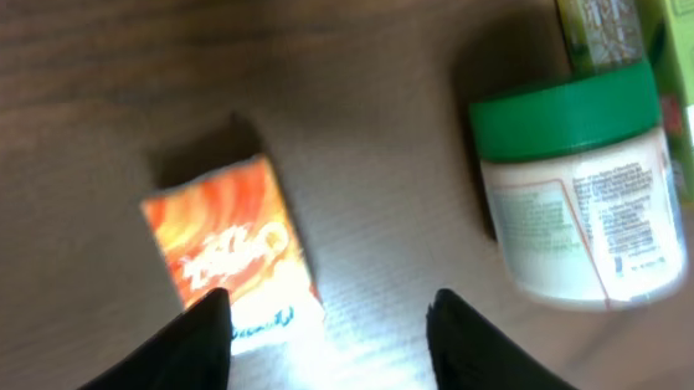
1. If the arm carries something sideways from the small orange-and-red printed packet located at (231, 253) to the green lid located at (569, 117), which direction does it move across the picture, left or right?
Right
2. Would the green lid located at (569, 117) have to move leftward in the image to sit directly above or below the small orange-and-red printed packet located at (231, 253)?
Yes
